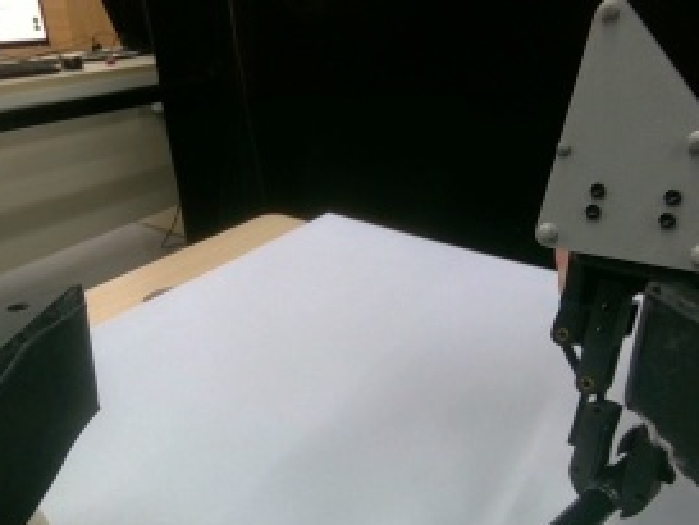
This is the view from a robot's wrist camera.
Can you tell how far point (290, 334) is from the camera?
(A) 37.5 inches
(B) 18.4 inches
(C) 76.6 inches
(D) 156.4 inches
(B) 18.4 inches
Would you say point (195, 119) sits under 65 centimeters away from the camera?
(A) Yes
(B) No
(B) No
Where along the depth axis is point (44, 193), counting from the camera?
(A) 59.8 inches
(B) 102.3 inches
(A) 59.8 inches
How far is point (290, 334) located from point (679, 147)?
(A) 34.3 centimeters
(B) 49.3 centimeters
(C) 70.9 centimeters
(A) 34.3 centimeters
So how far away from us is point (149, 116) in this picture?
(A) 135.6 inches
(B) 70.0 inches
(B) 70.0 inches
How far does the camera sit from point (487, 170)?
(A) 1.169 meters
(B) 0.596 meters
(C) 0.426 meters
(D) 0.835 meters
(A) 1.169 meters
